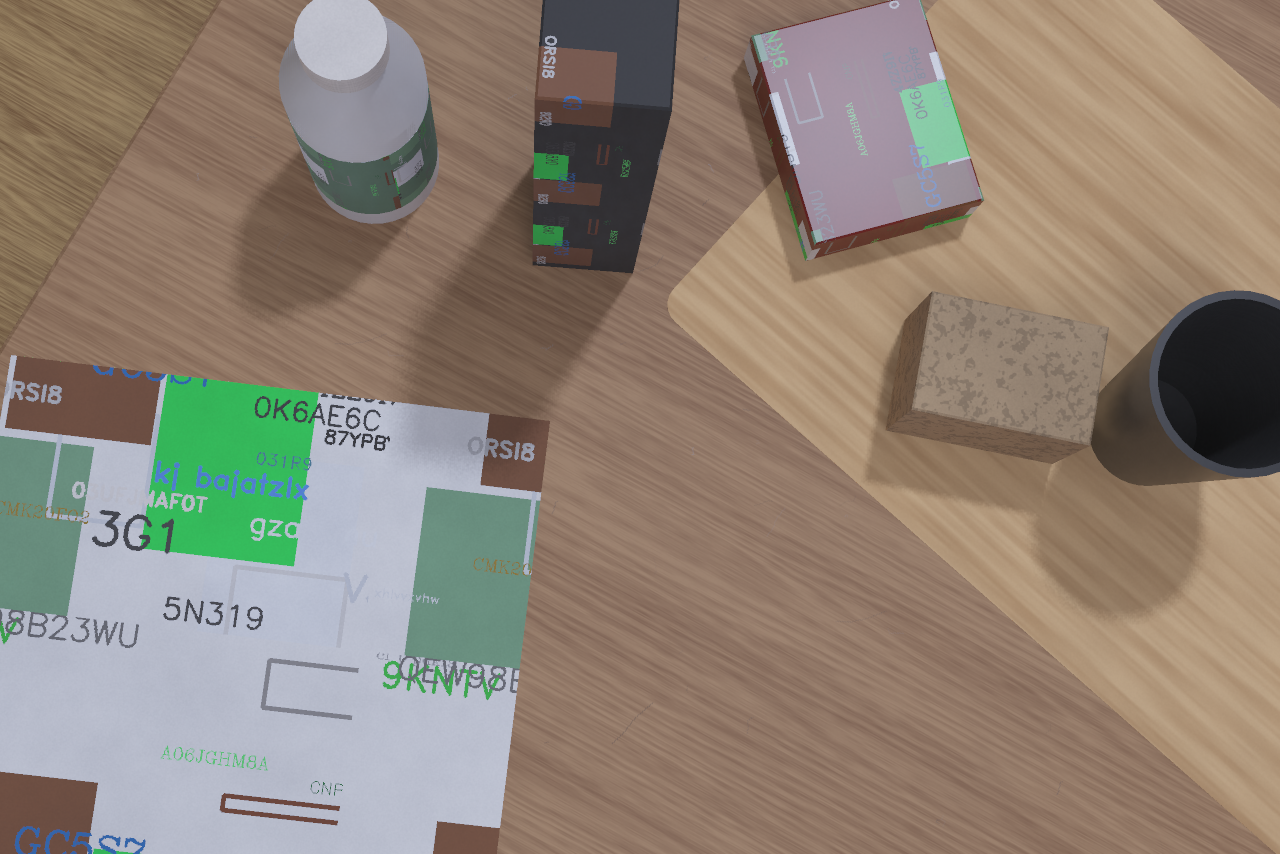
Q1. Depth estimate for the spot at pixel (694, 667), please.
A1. Close to 73.9 cm.

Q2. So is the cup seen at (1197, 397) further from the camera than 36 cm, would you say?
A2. yes

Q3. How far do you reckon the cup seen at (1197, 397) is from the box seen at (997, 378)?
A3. My estimate is 9.9 cm.

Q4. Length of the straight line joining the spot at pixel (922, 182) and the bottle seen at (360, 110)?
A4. Straight line: 22.8 cm.

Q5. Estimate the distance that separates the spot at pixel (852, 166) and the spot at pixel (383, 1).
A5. Straight line: 20.1 cm.

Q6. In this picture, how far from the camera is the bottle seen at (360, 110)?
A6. The depth is 64.3 cm.

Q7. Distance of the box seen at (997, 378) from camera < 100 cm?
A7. yes

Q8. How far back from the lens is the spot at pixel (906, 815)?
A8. Somewhere near 73.5 cm.

